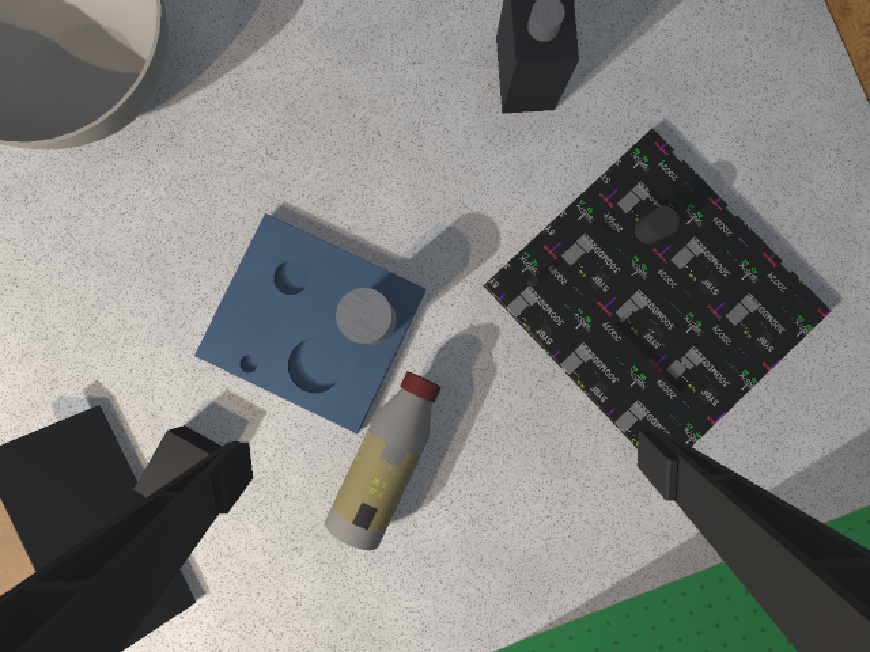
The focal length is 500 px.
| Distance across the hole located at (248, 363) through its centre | 14 mm |
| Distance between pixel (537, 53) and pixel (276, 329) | 285 mm |
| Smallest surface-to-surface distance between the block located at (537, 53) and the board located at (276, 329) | 164 mm |
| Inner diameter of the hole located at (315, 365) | 45 mm |
